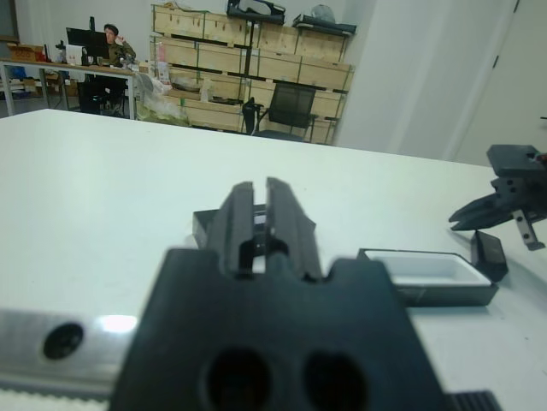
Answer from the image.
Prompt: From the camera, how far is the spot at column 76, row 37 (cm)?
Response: 232.1

